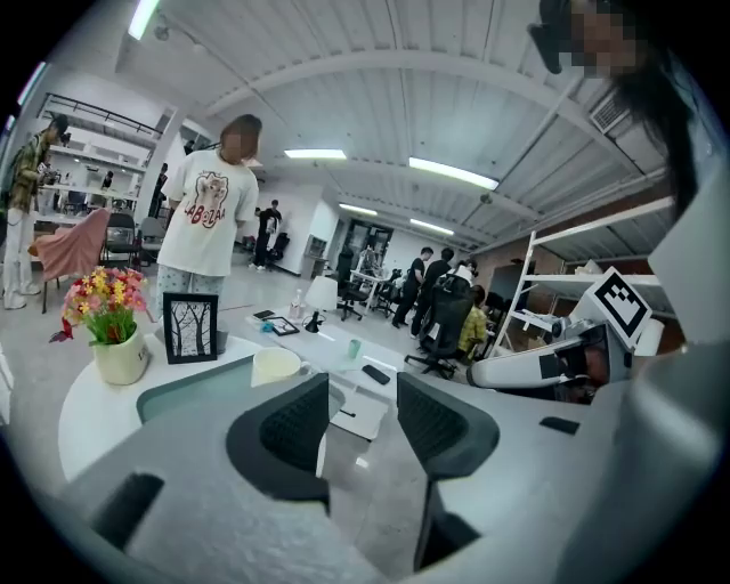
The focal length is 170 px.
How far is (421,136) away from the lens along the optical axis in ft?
5.88

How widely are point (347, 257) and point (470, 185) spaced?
8.145 ft

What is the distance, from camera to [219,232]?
69.7cm

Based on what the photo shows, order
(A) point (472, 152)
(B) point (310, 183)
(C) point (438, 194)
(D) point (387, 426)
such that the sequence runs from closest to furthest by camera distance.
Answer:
(D) point (387, 426), (A) point (472, 152), (C) point (438, 194), (B) point (310, 183)

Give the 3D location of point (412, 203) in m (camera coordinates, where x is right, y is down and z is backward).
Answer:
(1.230, -2.261, -4.097)

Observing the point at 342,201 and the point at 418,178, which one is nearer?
the point at 418,178

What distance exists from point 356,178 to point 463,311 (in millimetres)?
3712

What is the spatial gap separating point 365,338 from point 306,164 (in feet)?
12.91

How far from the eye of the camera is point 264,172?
4106 millimetres

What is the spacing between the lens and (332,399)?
32.8 cm

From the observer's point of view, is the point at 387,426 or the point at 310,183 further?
the point at 310,183

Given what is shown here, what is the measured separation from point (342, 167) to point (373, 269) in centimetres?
227.5

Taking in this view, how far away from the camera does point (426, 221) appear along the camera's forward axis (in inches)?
165.21

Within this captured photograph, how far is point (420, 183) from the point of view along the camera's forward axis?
2978 mm

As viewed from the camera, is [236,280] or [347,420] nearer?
[347,420]

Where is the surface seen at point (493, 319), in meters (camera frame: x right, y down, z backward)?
(2.220, 0.503, -2.559)

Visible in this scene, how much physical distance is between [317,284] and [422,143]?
8.126 feet

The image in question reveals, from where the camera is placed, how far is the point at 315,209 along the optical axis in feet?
14.20

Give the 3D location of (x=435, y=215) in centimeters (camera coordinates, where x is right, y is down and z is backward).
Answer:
(190.5, -205.9, -426.0)

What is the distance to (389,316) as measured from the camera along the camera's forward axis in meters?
3.76

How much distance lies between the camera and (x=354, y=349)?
95.8 cm

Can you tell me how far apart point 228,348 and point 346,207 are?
5172 millimetres

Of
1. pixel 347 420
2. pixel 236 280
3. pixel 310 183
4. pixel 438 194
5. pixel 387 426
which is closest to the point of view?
pixel 347 420
